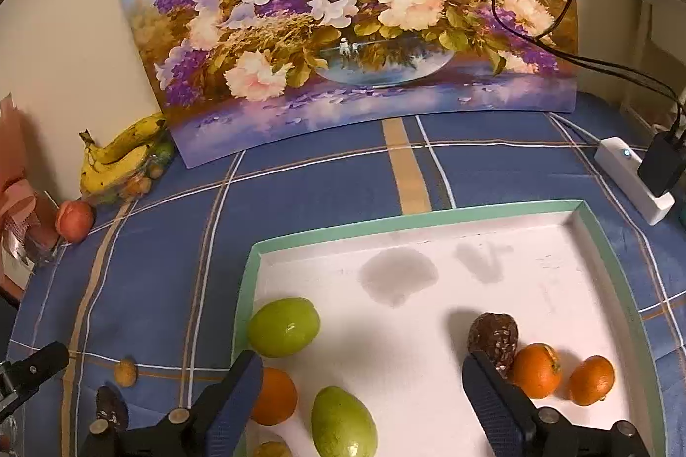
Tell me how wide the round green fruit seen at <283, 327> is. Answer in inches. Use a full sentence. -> The real-world width of the round green fruit seen at <283, 327> is close to 2.0 inches.
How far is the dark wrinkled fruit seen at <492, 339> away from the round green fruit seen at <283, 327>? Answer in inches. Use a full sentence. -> The round green fruit seen at <283, 327> lies at a distance from the dark wrinkled fruit seen at <492, 339> of about 5.2 inches.
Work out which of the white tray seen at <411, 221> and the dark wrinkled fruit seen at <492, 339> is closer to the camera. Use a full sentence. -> Checking the white tray seen at <411, 221> against the dark wrinkled fruit seen at <492, 339>, the one with less depth is the dark wrinkled fruit.
